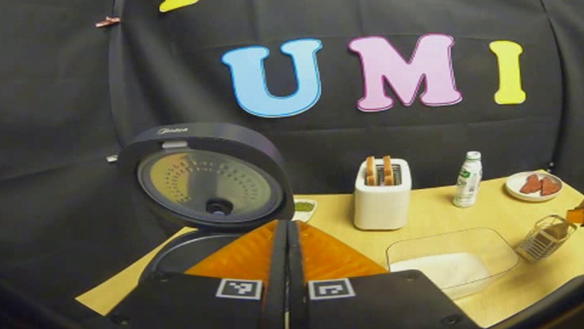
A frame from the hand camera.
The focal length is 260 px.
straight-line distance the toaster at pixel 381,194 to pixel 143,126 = 93.6 centimetres.
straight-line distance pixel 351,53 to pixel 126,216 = 120.2 centimetres.
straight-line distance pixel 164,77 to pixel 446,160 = 109.1 centimetres.
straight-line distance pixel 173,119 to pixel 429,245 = 95.1 centimetres.
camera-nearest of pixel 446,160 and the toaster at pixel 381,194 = The toaster at pixel 381,194.
